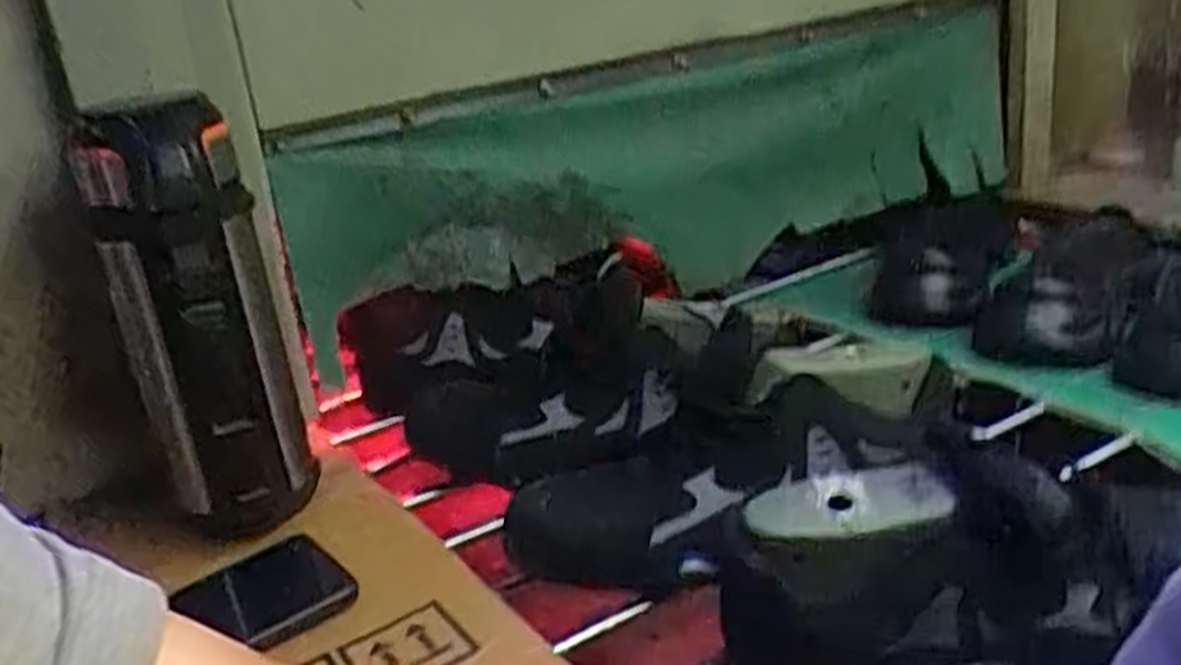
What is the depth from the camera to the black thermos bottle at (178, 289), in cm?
63.1
